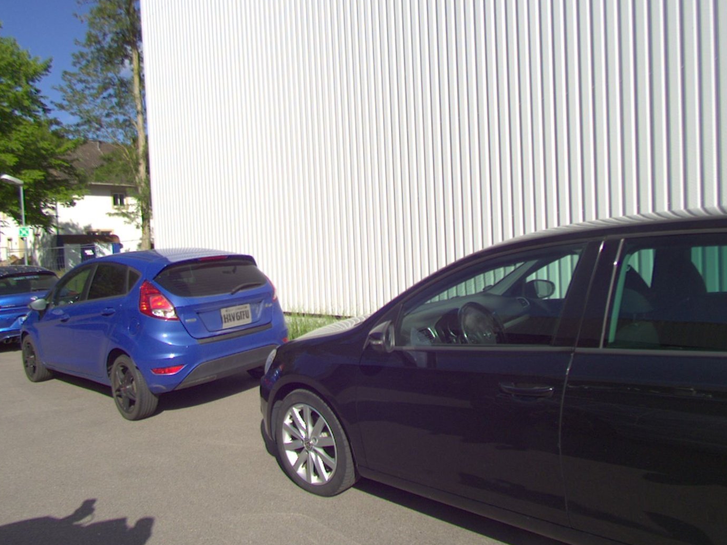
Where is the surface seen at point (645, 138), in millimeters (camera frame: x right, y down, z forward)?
(3089, -1430, 5942)

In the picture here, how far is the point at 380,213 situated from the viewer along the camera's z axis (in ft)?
27.7

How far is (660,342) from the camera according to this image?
2.99 metres

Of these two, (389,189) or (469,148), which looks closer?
(469,148)

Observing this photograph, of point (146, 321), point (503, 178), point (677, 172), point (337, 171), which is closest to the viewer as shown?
point (146, 321)

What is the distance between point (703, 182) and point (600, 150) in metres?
1.11

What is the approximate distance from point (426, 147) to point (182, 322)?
476 cm

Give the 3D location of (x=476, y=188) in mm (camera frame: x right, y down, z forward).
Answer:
(1535, -1120, 7298)

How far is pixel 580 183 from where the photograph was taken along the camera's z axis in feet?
21.1

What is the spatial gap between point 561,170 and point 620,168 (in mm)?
641

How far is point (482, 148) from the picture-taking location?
7234 millimetres

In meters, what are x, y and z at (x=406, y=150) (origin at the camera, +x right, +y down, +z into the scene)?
(0.64, -1.81, 8.03)

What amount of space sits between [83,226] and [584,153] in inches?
1747

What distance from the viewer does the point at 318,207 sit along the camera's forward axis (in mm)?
9309

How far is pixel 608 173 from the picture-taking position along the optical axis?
624cm

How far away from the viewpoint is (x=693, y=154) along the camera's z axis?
5748mm

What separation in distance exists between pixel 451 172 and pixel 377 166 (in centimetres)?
134

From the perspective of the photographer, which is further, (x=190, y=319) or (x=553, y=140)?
(x=553, y=140)

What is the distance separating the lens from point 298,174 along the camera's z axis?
31.5 feet

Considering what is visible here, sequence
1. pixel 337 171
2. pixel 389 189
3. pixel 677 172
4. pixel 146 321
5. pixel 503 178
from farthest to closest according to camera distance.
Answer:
pixel 337 171 → pixel 389 189 → pixel 503 178 → pixel 677 172 → pixel 146 321

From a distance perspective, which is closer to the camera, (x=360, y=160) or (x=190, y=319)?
(x=190, y=319)

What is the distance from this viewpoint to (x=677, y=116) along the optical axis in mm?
5763

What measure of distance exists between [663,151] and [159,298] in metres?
5.36
